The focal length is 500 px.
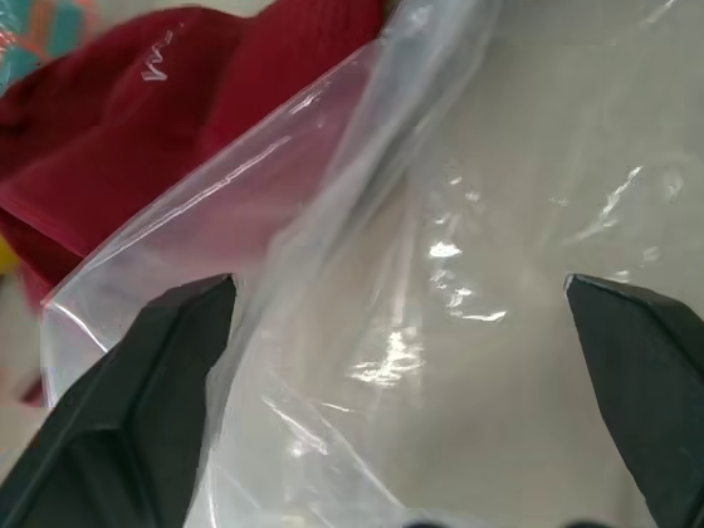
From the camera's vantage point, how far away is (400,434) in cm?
11.5

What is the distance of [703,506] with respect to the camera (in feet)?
0.208

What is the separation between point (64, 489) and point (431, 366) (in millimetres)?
81

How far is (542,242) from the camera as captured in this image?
0.382 ft

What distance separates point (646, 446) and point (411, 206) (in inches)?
3.10

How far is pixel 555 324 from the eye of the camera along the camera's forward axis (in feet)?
0.349

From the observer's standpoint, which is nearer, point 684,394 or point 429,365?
point 684,394

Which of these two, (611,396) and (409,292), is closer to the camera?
(611,396)

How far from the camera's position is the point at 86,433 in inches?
2.28

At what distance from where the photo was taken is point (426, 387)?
4.61 inches

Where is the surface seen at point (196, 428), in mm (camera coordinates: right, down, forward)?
(-24, 25, 75)

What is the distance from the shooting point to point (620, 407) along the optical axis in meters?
0.080

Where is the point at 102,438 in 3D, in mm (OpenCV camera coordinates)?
(-29, 21, 58)

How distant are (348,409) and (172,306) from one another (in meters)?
0.063

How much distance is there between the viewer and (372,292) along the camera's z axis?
130 millimetres

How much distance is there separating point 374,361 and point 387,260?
26 millimetres

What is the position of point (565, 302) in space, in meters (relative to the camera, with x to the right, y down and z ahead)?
(0.046, 0.008, 0.107)

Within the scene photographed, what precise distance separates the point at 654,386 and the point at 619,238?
0.145 feet

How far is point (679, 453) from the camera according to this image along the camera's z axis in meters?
0.067

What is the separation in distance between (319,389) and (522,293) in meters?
0.057
